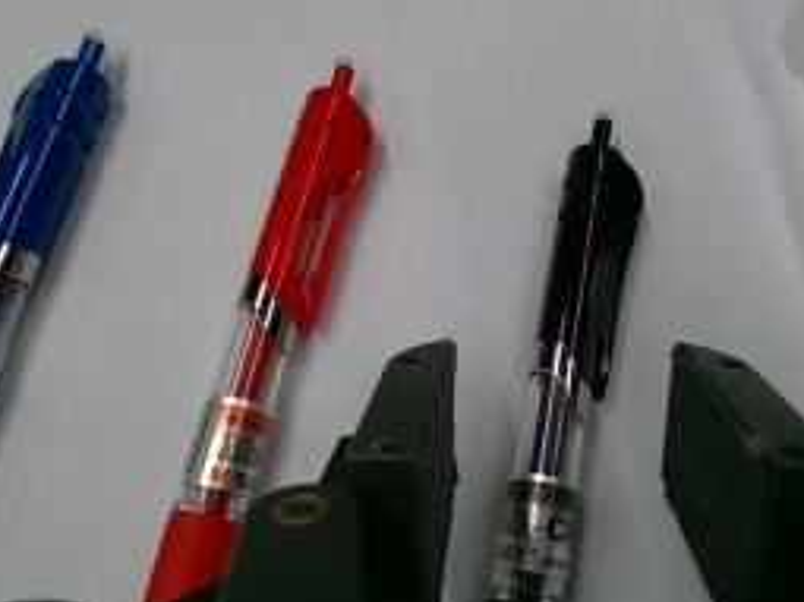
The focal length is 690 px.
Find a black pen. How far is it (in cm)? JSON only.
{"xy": [600, 193], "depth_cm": 13.3}
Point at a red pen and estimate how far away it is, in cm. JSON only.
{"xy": [320, 181], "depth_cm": 13.2}
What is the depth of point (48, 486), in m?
0.120
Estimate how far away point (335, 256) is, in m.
0.134
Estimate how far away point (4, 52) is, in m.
0.154
